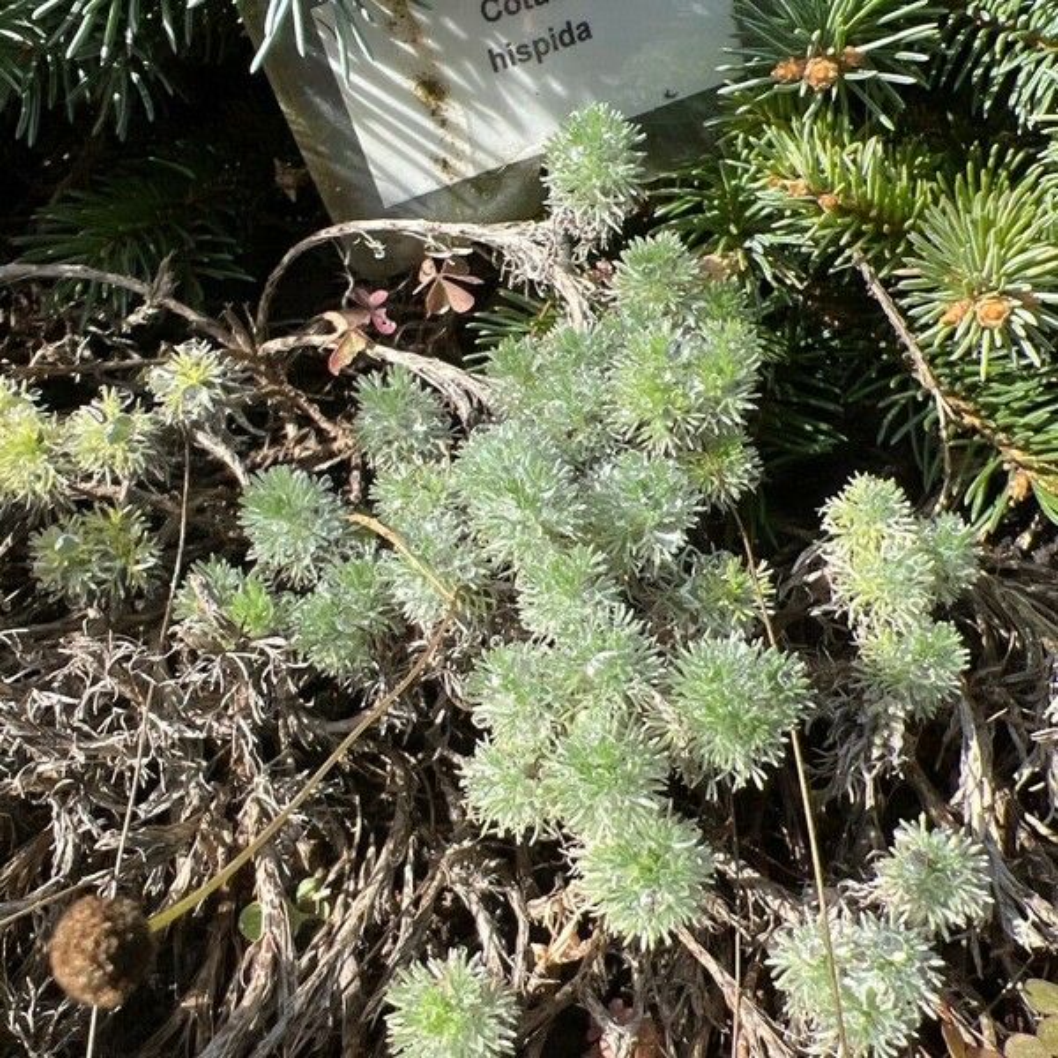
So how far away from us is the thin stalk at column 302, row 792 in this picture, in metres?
0.284 m
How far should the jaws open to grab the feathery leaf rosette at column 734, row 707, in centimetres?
2.0 cm
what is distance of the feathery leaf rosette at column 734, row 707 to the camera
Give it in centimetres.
26.4 cm
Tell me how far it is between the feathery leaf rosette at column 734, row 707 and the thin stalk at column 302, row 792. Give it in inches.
2.5 in
